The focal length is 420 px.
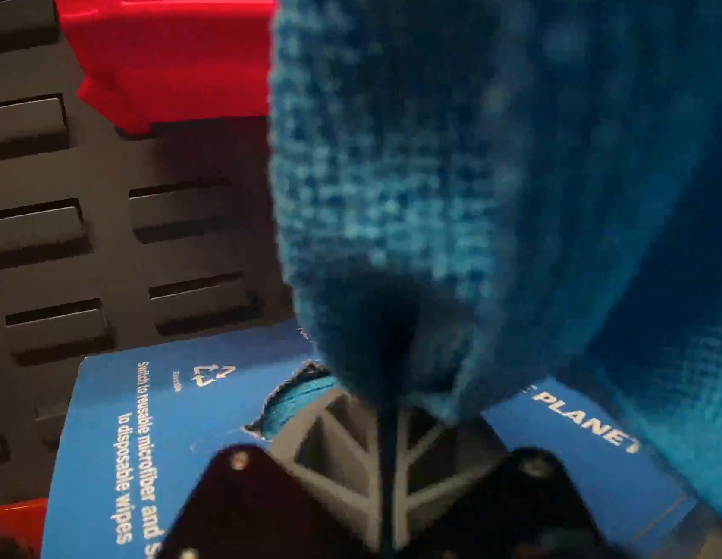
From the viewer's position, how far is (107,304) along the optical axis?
207 millimetres

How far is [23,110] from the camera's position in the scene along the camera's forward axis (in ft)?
0.57

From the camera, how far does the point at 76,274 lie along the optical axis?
19.9 centimetres

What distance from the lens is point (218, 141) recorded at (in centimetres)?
21.1

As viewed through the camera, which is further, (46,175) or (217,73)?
(46,175)

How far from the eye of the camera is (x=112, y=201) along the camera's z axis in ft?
0.65

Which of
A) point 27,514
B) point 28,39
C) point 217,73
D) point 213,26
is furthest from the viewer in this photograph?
point 27,514

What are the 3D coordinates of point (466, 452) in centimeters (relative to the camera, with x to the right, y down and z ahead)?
(2.1, 3.4, 8.1)

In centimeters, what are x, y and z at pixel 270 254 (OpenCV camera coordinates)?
(-5.0, -1.3, 23.3)

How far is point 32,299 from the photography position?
0.19 metres

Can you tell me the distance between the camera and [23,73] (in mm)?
170

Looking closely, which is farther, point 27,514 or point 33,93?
point 27,514

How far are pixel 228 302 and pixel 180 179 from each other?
0.07 m

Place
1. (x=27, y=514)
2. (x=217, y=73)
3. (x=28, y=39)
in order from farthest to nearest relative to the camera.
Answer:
(x=27, y=514) → (x=28, y=39) → (x=217, y=73)

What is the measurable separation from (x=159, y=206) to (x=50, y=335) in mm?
84

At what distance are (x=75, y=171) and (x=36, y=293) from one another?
2.46 inches

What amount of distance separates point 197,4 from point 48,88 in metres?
0.15

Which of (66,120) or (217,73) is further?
(66,120)

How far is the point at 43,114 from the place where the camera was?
177mm

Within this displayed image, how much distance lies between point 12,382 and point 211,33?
0.21 metres

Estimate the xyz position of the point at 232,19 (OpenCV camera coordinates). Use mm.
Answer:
(-29, -57, 86)

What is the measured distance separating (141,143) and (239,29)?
0.13 meters

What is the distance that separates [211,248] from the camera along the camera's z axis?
0.724 ft
